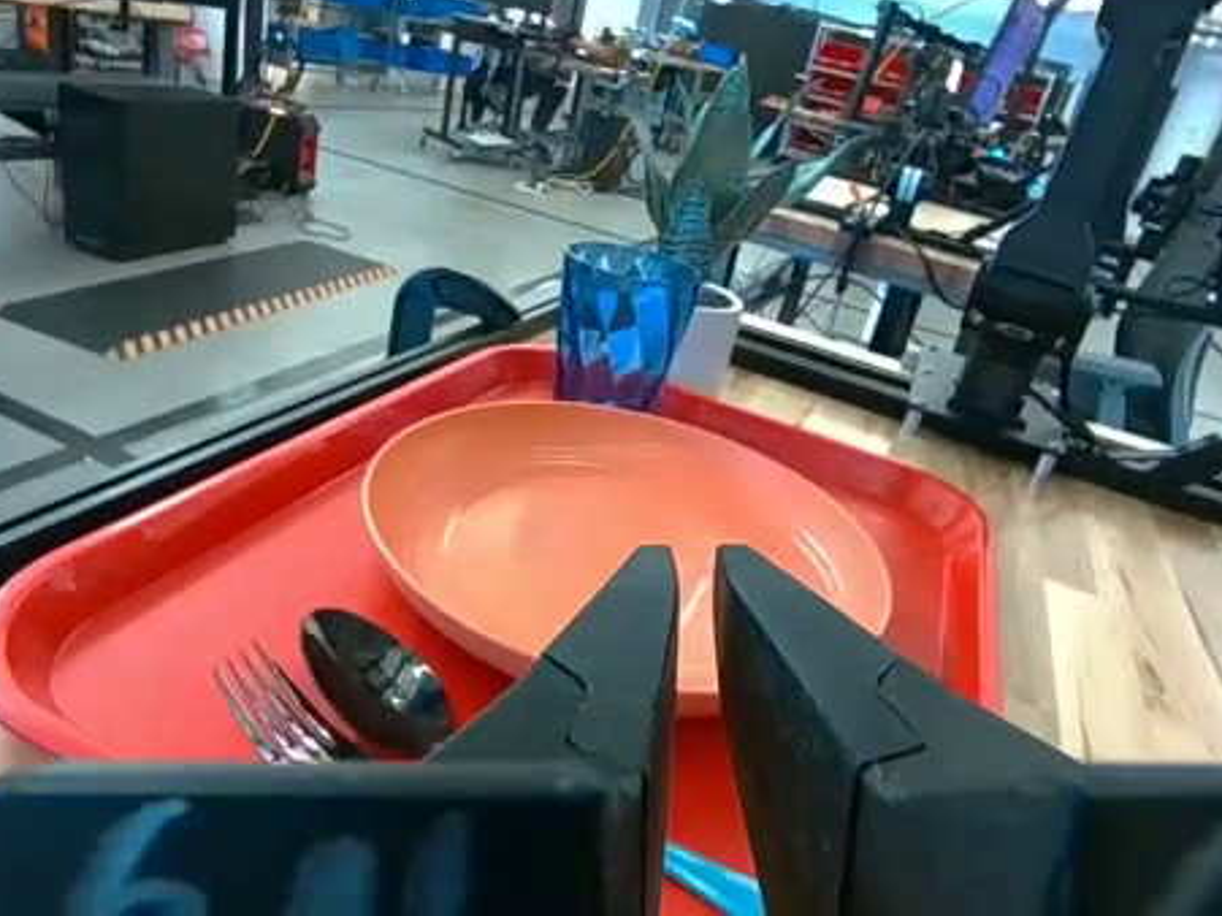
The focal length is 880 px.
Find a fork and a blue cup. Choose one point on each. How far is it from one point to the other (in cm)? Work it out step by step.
Fork: pixel (288, 730), depth ≈ 29.9 cm
Blue cup: pixel (627, 304), depth ≈ 52.3 cm
Offset across the image ≈ 21.3 cm
Depth offset = 52.3 - 29.9 = 22.4 cm
Straight-line distance = sqrt(offset across the image^2 + depth offset^2) = sqrt(21.3^2 + 22.4^2) = 30.9 cm
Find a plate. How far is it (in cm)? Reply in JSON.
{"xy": [524, 486], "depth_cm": 47.5}
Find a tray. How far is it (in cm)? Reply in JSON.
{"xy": [109, 627], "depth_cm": 32.5}
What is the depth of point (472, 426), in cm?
47.7
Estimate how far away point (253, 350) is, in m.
2.864
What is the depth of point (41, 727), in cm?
25.4
